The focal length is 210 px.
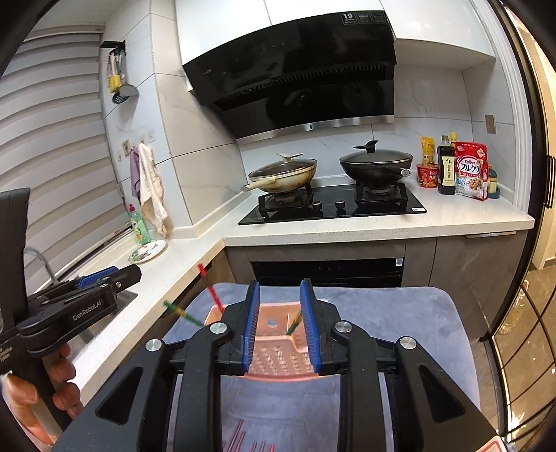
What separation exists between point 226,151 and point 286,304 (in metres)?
1.033

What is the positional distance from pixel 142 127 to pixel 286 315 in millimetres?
929

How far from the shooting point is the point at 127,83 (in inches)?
24.49

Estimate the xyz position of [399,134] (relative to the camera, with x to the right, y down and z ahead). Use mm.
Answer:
(645, -534, 935)

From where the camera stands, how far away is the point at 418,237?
604 mm

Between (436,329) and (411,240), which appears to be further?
(411,240)

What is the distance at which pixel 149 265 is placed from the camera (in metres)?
0.726

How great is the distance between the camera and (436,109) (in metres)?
0.786

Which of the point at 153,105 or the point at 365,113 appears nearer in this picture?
the point at 153,105

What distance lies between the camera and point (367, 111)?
0.872 metres

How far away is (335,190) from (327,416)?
97.0cm

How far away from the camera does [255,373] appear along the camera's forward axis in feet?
1.064

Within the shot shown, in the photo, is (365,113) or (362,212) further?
(365,113)

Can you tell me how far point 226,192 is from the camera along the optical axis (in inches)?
43.62

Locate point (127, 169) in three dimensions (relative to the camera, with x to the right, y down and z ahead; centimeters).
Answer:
(-76.0, -32.1, 84.6)

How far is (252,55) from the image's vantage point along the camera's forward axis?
646 millimetres

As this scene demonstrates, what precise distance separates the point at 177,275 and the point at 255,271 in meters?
0.345

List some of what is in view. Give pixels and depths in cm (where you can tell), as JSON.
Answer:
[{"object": "caddy", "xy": [278, 351], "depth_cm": 27.6}, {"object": "green chopstick", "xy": [295, 322]}]
